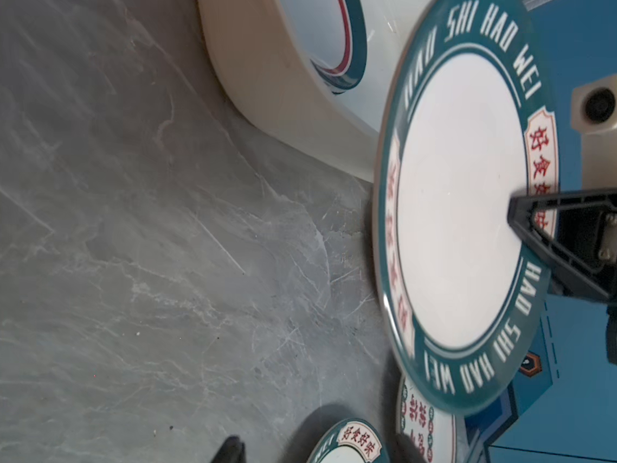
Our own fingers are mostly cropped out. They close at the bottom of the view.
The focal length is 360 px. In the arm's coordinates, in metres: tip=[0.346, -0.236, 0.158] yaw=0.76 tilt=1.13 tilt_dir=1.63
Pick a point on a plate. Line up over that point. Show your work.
Plate: pixel (467, 140)
Where the gripper would land: (69, 420)
Gap right in the image ≈ 0.081 m
Gap up in the image ≈ 0.117 m
Image right, in the arm's axes = (cos(yaw), sin(yaw)) = (cos(0.76), sin(0.76)) = (0.725, 0.689)
Image up, in the arm's axes = (-sin(yaw), cos(yaw)) = (-0.689, 0.725)
Move = gap right * image right + gap up * image up = 0.081 * (0.725, 0.689) + 0.117 * (-0.689, 0.725) = (-0.022, 0.141) m
Target = tip + move = (0.346, -0.236) + (-0.022, 0.141) = (0.324, -0.095) m
Length of the move = sqrt((-0.022)^2 + 0.141^2) = 0.143 m
Already lined up (within 0.02 m)? 0.143 >= 0.02, so no
